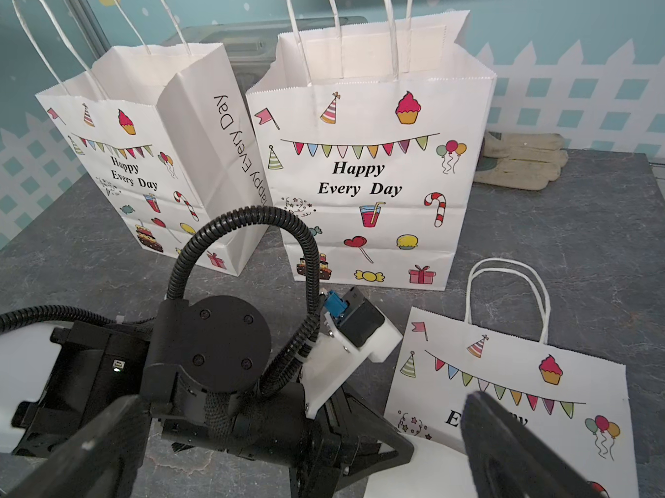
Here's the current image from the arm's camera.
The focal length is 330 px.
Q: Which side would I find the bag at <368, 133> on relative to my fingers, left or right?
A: right
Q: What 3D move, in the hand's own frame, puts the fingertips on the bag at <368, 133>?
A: right: 60 mm; up: 30 mm; forward: 252 mm
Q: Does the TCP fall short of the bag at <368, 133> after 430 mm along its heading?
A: no
